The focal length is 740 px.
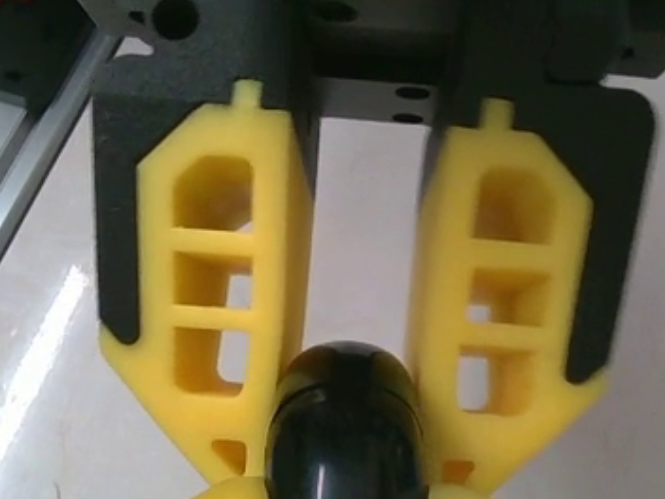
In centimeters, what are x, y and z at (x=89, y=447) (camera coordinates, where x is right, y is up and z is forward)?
(-9.7, -7.9, 29.5)

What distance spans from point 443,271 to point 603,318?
0.02 m

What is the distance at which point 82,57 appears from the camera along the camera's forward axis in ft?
1.27

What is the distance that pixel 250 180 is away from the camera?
9.9 centimetres

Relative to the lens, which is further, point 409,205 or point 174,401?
point 409,205

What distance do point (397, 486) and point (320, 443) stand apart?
0.39 inches

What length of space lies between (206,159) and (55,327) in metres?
0.25

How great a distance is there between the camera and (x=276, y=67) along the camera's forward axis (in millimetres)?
94

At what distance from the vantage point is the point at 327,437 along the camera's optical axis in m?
0.09

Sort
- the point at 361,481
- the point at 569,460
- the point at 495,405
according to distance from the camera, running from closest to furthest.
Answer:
the point at 361,481 < the point at 495,405 < the point at 569,460

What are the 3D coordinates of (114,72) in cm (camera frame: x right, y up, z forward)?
(-2.8, 2.2, 9.5)

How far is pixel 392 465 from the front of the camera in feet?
0.28

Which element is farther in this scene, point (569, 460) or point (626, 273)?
point (569, 460)

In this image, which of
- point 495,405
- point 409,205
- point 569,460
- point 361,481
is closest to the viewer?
point 361,481

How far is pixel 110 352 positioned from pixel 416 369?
4.2 centimetres

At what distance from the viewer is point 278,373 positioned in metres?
0.10

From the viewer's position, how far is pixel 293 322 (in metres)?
0.11

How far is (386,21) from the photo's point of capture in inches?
4.37

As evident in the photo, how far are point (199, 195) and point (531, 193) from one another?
0.04 meters

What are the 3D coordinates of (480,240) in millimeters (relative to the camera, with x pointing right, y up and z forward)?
(19, 1, 96)

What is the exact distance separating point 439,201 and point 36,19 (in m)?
0.35

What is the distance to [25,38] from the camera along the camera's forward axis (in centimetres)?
37.6

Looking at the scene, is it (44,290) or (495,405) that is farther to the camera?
(44,290)
